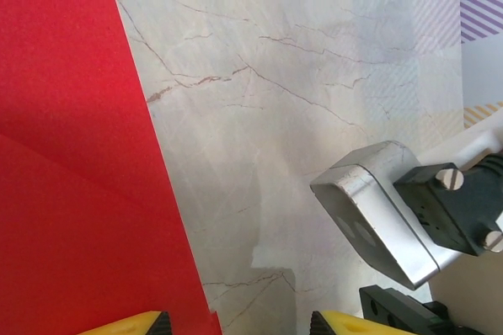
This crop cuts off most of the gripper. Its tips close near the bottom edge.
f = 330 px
Which direction and how far sideways to align the fingertips with the folded red paper plane seen at <56, 210>?
(A) right 4.4 centimetres
(B) left 4.4 centimetres

(B) left 4.4 centimetres

Check the wrist cam and decide if the hand goes up or down to aim at the folded red paper plane seen at <56, 210>.
(A) down
(B) up

(B) up

